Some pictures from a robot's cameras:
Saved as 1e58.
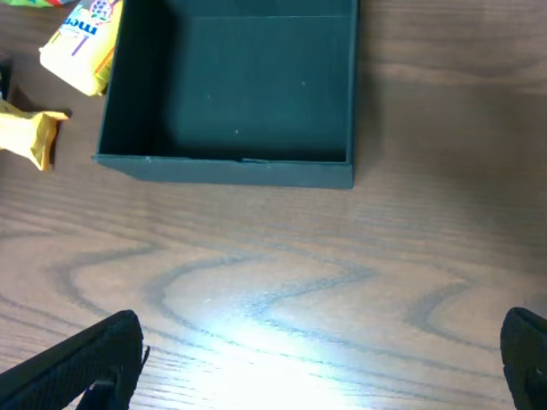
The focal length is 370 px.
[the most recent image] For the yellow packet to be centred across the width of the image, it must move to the right.
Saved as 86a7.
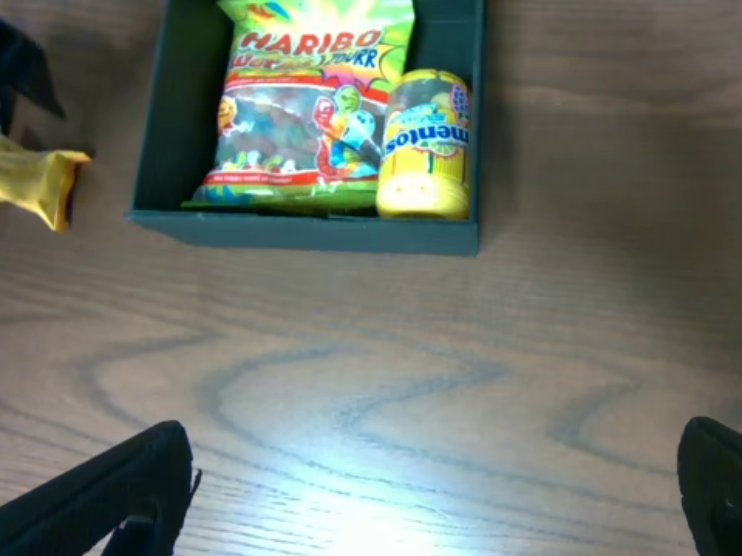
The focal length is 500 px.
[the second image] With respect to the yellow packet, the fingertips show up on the right side of the frame.
